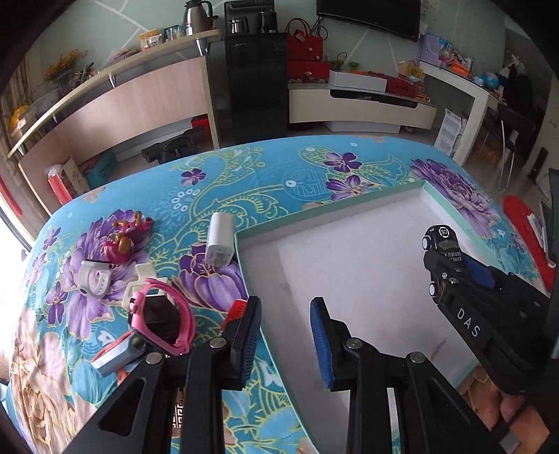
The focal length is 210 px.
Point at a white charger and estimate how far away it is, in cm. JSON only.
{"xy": [220, 248], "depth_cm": 20.3}
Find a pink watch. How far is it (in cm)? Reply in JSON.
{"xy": [187, 330], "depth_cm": 15.8}
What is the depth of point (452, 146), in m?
1.175
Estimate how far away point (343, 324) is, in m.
0.096
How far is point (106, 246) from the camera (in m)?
0.202
